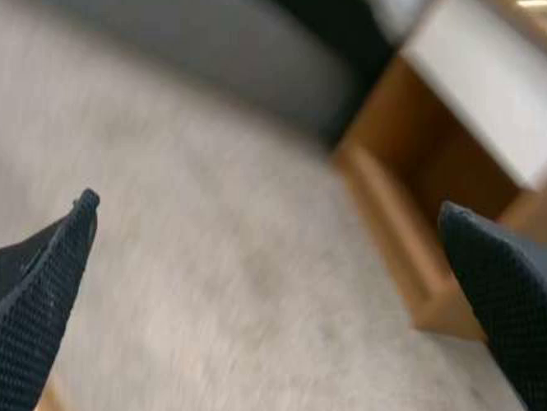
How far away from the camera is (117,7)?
66.4 cm

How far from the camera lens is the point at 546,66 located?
0.676m

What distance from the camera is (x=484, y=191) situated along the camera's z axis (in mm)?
927

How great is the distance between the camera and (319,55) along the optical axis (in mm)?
867

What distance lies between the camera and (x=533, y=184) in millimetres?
656

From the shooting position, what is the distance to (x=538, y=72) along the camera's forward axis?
2.237ft

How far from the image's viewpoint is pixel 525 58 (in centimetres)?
70.3

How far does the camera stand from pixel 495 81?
2.413 ft

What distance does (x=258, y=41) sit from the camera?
79.6 centimetres
